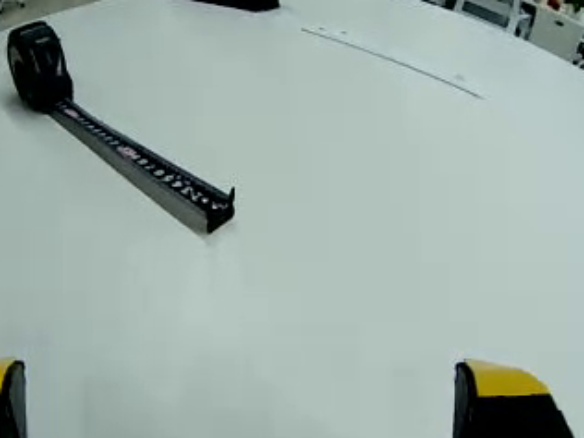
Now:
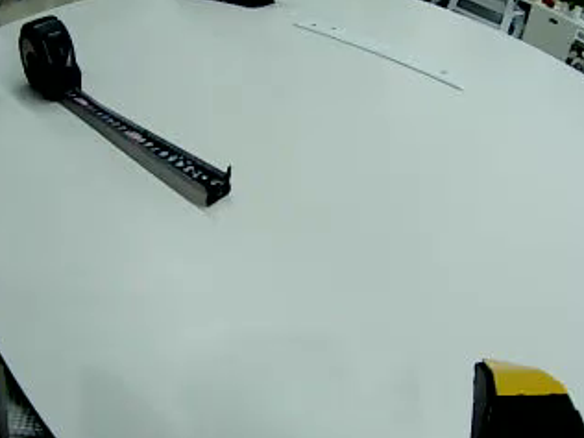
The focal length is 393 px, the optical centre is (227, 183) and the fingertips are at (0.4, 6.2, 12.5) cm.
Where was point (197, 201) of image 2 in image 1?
[197, 227]
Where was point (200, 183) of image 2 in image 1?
[199, 207]
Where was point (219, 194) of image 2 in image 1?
[220, 220]
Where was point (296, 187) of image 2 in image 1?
[306, 206]
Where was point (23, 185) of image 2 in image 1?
[5, 207]
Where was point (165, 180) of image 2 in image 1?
[161, 202]
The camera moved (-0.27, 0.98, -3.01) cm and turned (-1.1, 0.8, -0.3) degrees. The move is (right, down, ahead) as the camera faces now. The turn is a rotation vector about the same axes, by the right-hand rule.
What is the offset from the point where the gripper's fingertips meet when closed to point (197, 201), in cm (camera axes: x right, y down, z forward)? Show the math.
Same point in image 1: (197, 227)
Lens distortion: small
Corrected for the turn = (197, 227) rotated by (1.1, -0.8, 0.3) degrees = (191, 219)
Parallax in y = 219 - 201 = 18 px
Pixels from centre = 219 - 183 = 36 px
Depth = (focal length · move down - pixels from centre · move ahead) / parallax = (393 · 0.98 - 36 · (-3.01)) / 18 = (385.14 - (-108.36)) / 18 = 493.5 / 18 = 27.4 cm
Right of the camera = (x - centre x) · depth / focal length = (197 - 227) · 27.4 / 393 = -2.1 cm
Down from the camera = (y - centre y) · depth / focal length = (201 - 183) · 27.4 / 393 = 1.3 cm
Offset = (right, down, depth) - fingertips = (-2.1, 1.3, 27.4) - (0.4, 6.2, 12.5) = (-2.5, -4.9, 14.9) cm
Between the fingers? no
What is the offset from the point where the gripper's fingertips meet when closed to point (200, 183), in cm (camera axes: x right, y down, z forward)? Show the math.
Same point in image 1: (199, 207)
Lens distortion: small
Corrected for the turn = (199, 207) rotated by (1.1, -0.8, 0.3) degrees = (193, 199)
Parallax in y = 199 - 183 = 16 px
Pixels from centre = 199 - 183 = 16 px
Depth = (focal length · move down - pixels from centre · move ahead) / parallax = (393 · 0.98 - 16 · (-3.01)) / 16 = (385.14 - (-48.16)) / 16 = 433.3 / 16 = 27.1 cm
Right of the camera = (x - centre x) · depth / focal length = (200 - 227) · 27.1 / 393 = -1.9 cm
Down from the camera = (y - centre y) · depth / focal length = (183 - 183) · 27.1 / 393 = 0.0 cm
Offset = (right, down, depth) - fingertips = (-1.9, 0.0, 27.1) - (0.4, 6.2, 12.5) = (-2.3, -6.2, 14.6) cm
Between the fingers? no
